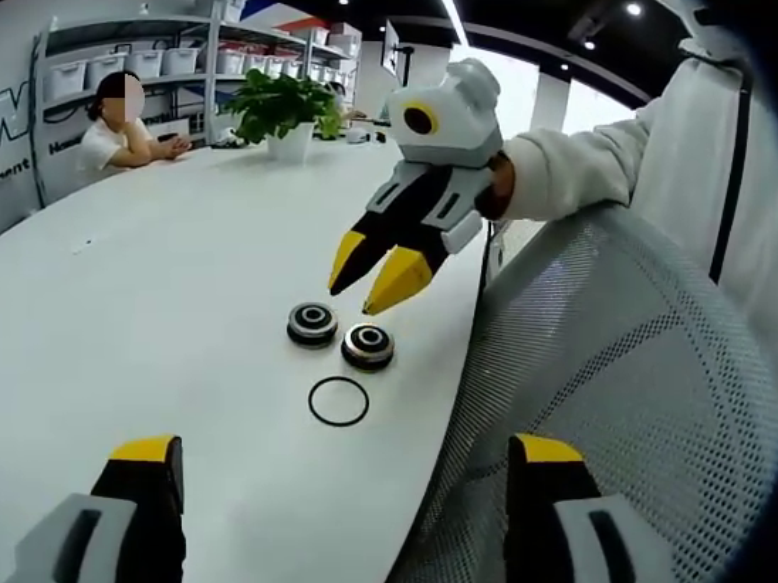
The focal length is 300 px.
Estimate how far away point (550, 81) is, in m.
3.37
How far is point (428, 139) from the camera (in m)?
0.19
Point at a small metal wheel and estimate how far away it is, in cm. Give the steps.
Position in the image: (311, 321)
Opposite edges: (289, 320), (335, 329)
Size in pixels = √((335 - 289)² + (329 - 320)²) = 47 px
Actual size ≈ 4.0 cm
Distance = focal length × actual size / size in pixels = 300 × 4.0 / 47 = 25.5 cm
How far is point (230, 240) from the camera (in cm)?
39.5
